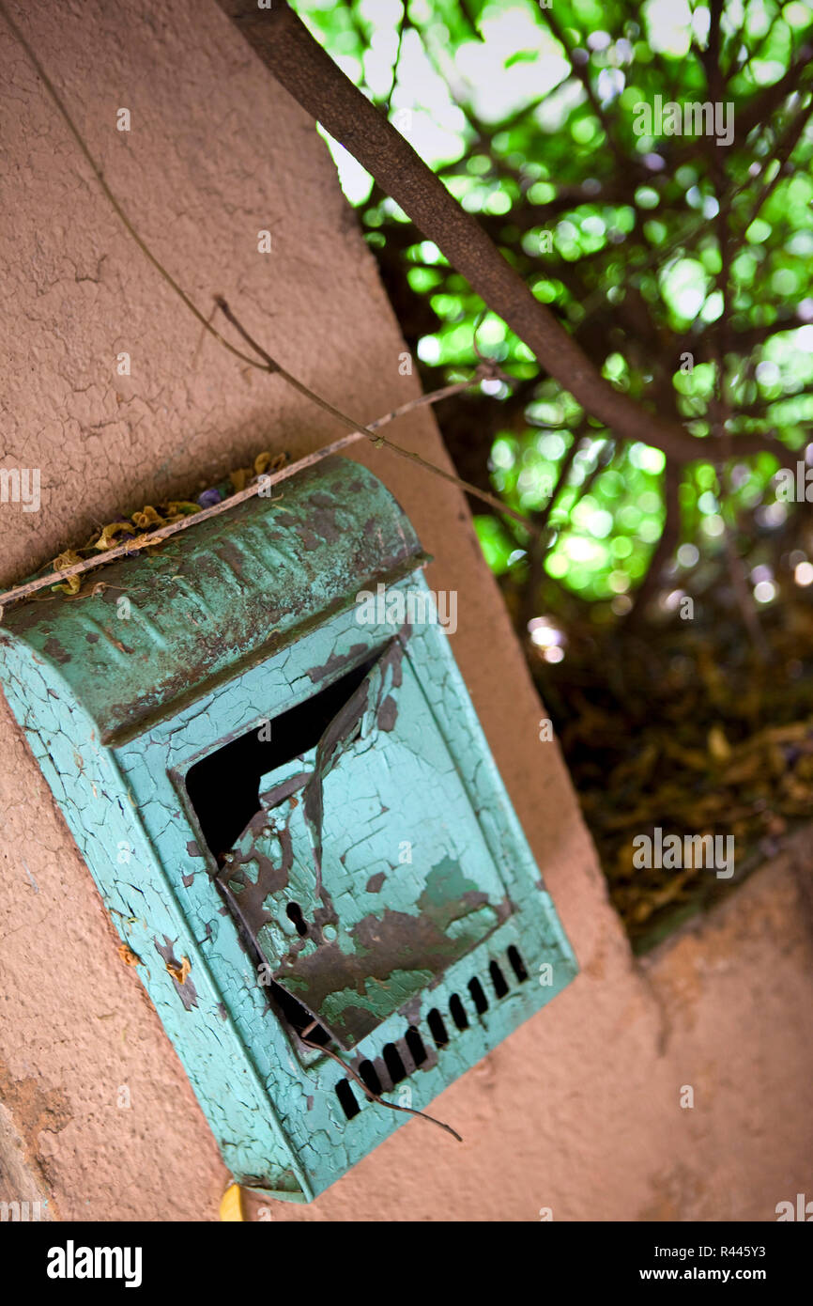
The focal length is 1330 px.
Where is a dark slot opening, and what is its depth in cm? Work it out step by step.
Pixel: (258, 756)
Edge pixels: (198, 822), (378, 649)
Size in pixels = √((378 − 198)² + (822 − 649)²) = 250 px
Real size ≈ 13.0 cm
Distance = focal length × real size ÷ size in pixels = 1330 × 13.0 ÷ 250 = 69.2 cm
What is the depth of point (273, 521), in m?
0.705
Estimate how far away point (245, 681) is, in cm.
67.3
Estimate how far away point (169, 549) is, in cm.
69.4
